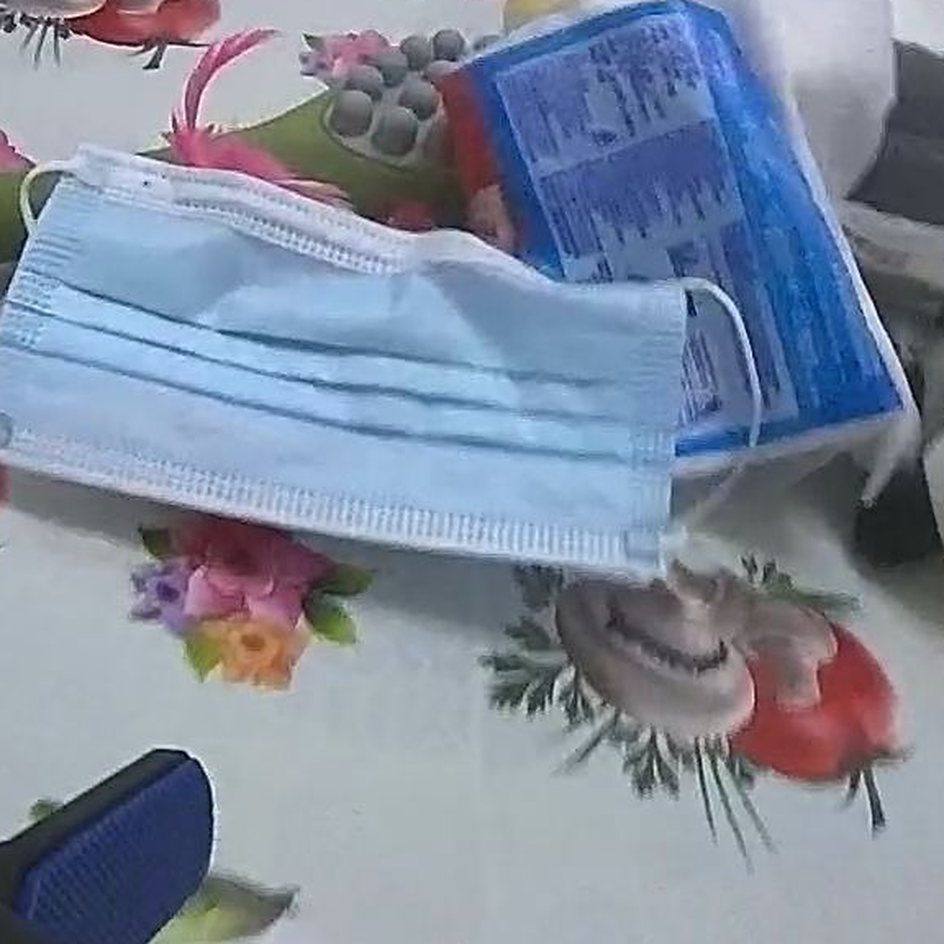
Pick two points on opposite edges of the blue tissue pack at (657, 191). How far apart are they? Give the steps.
Real size ≈ 14.6 cm
Opposite edges: (573, 17), (783, 449)
Size in the image = √((783 − 573)² + (449 − 17)²) = 480 px
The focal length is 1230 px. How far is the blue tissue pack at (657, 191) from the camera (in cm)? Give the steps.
Distance = focal length × real size / size in the image = 1230 × 14.6 / 480 = 37.4 cm
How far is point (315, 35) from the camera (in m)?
0.482
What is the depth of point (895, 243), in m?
0.386
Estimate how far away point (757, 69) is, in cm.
36.4
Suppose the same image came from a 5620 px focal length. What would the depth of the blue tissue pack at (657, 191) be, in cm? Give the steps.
Distance = focal length × real size / size in the image = 5620 × 14.6 / 480 = 170.9 cm
